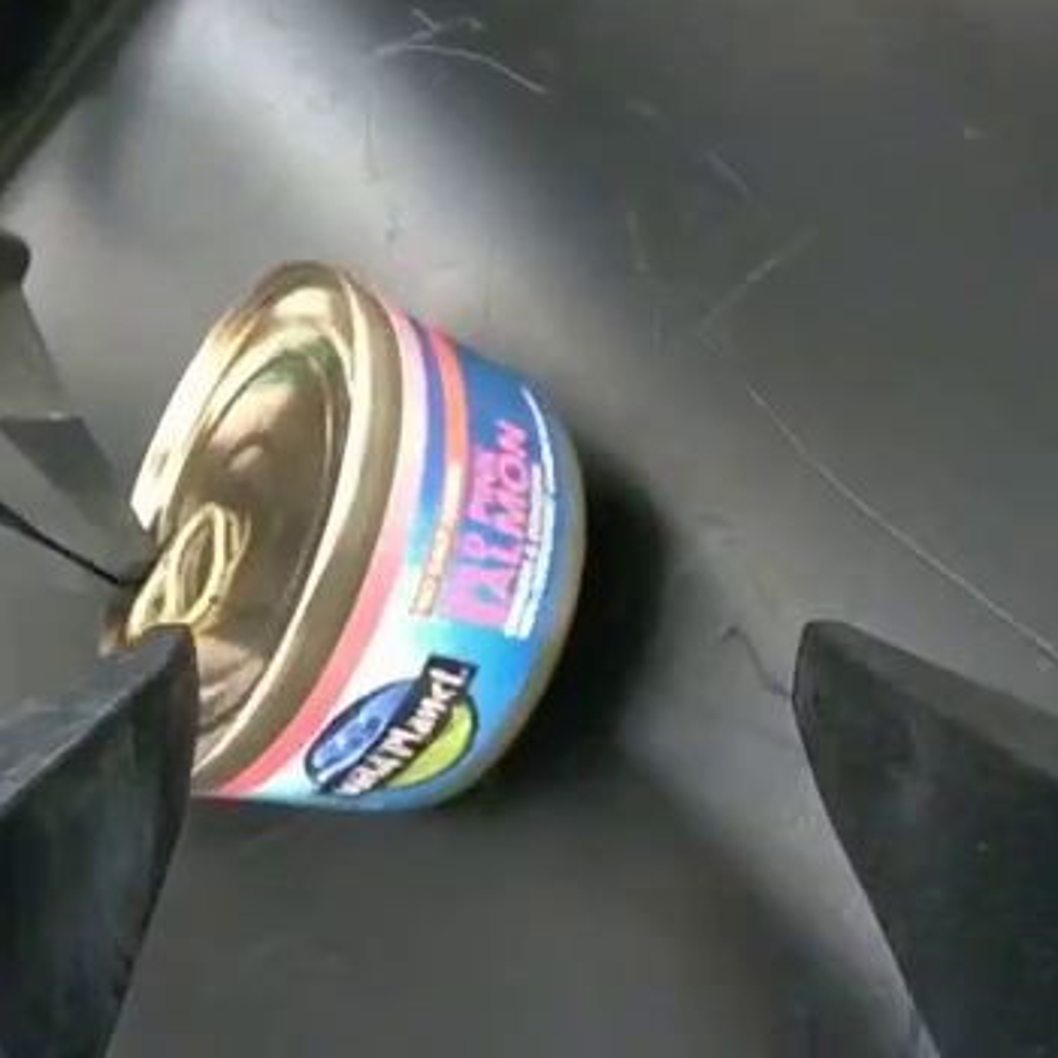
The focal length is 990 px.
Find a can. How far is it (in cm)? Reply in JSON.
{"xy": [361, 503], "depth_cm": 13.3}
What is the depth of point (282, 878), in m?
0.189
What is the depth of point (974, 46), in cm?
16.7
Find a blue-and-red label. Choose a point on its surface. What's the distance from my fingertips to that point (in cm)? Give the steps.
Where the fingertips would meet: at (521, 676), depth ~ 10.9 cm
Blue-and-red label: at (415, 708), depth ~ 14.2 cm
Forward = object depth - fingertip depth = 14.2 - 10.9 = 3.3 cm
Right of the fingertips ~ -1.2 cm
Down from the fingertips ~ 1.0 cm
Straight-line distance = sqrt(forward**2 + right**2 + down**2) = sqrt(3.3**2 + (-1.2)**2 + 1.0**2) = 3.7 cm
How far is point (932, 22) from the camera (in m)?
0.174
